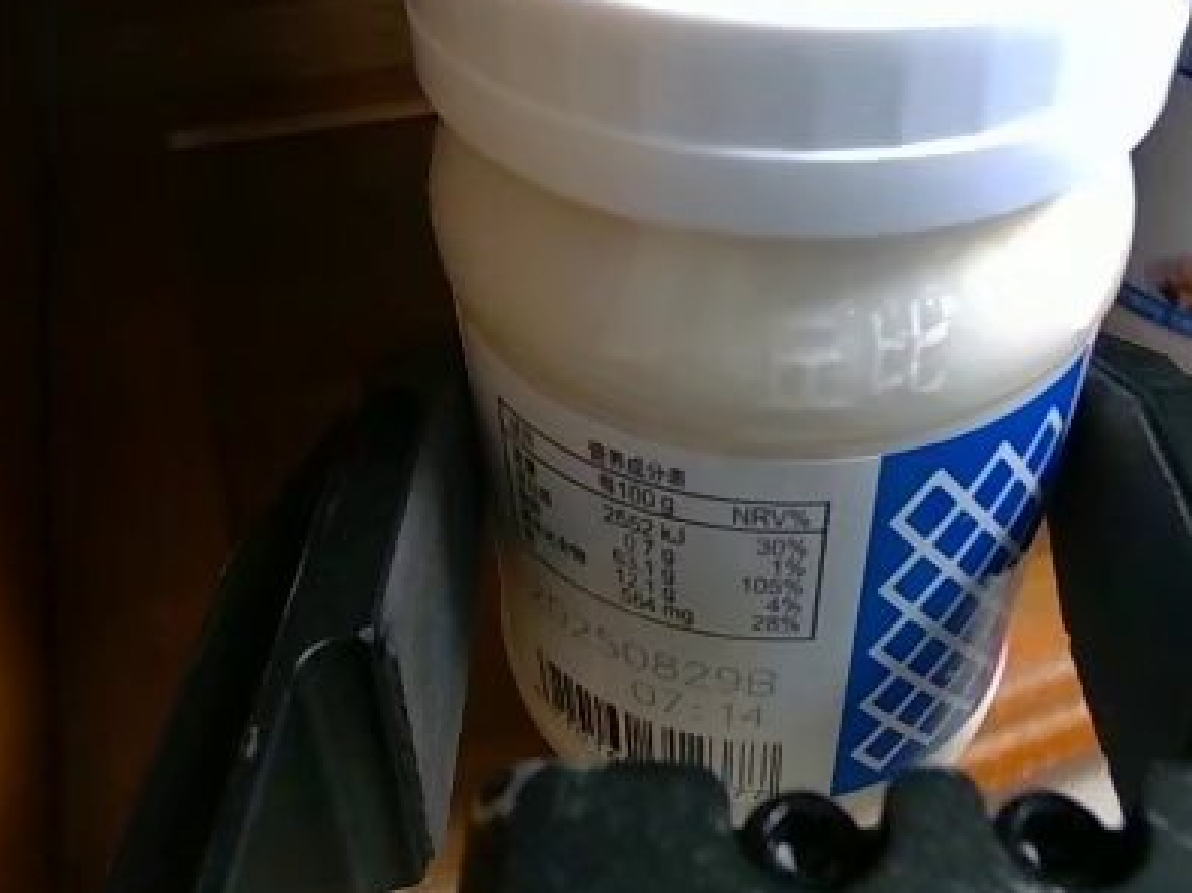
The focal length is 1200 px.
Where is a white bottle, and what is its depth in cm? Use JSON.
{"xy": [795, 25], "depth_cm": 5.9}
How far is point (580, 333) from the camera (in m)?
0.074
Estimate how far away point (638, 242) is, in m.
0.070
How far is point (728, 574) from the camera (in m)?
0.085
